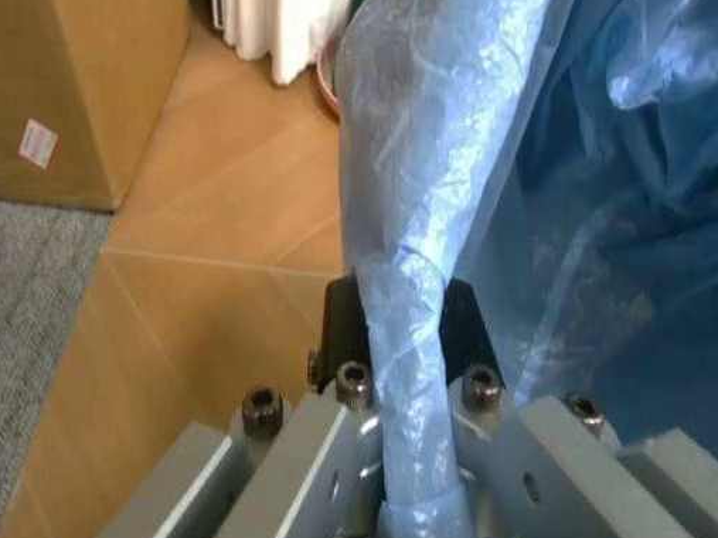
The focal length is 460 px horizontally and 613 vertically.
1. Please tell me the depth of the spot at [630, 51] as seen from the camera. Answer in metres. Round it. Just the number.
0.16
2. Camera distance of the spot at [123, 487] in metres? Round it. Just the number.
0.44
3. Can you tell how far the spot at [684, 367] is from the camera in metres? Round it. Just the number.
0.21
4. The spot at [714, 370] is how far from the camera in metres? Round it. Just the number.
0.20
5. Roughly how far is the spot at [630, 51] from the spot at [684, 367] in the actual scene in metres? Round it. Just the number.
0.12
